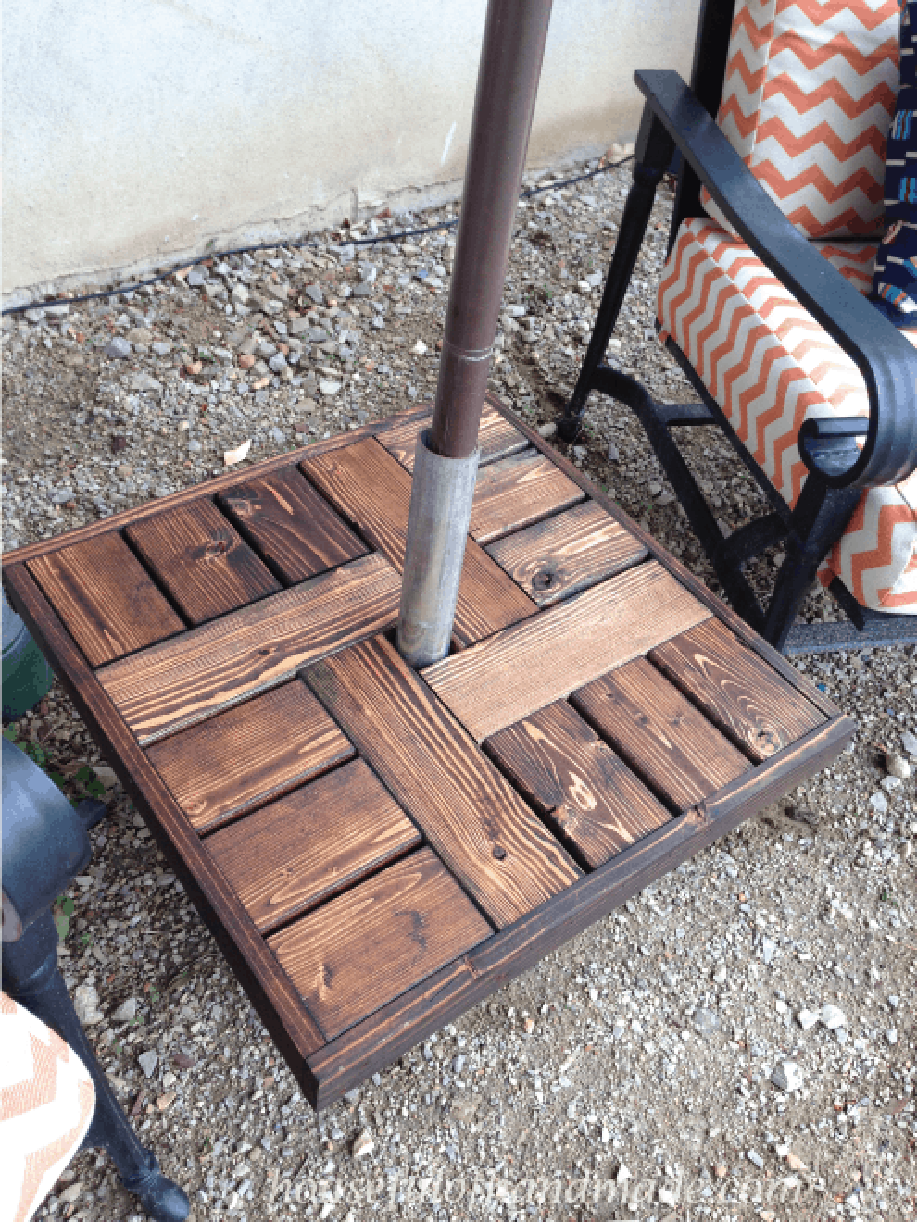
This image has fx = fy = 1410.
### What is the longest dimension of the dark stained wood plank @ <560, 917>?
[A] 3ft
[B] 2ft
B

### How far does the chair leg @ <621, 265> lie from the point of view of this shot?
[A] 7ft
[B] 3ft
A

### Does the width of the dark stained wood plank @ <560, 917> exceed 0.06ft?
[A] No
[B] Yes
B

